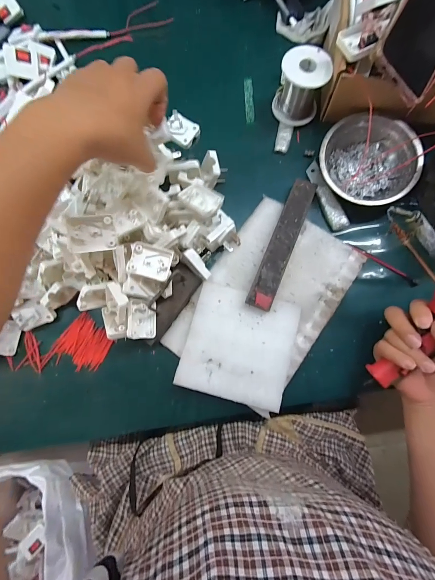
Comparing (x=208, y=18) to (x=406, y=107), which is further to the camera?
(x=208, y=18)

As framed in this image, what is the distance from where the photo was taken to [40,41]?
45.5cm

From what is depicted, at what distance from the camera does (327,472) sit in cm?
43.9

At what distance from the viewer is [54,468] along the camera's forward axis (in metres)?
0.493

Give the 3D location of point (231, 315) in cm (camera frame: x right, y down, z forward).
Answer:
(1.9, 3.3, 37.6)

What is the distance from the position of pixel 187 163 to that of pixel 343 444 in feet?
1.595

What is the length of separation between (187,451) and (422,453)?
0.296 metres

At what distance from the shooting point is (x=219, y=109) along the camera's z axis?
0.449 metres

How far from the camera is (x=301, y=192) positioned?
0.393 meters

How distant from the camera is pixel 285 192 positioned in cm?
42.1

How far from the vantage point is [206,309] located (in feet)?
1.243

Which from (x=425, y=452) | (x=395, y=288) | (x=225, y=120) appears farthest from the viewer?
(x=225, y=120)

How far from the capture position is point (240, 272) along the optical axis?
0.400m

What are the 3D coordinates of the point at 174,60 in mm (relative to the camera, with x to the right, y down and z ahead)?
(-69, -363, 462)

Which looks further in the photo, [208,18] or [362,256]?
[208,18]

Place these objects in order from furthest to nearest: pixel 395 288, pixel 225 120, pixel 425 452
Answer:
pixel 225 120 → pixel 395 288 → pixel 425 452

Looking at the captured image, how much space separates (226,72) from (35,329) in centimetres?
48.3

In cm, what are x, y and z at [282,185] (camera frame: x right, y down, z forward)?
(9.4, -15.2, 42.4)

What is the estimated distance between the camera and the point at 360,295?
39.7cm

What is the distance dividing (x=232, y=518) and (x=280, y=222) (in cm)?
31.9

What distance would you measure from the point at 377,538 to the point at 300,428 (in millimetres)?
252

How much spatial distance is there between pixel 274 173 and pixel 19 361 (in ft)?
1.497

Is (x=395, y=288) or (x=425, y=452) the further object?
(x=395, y=288)
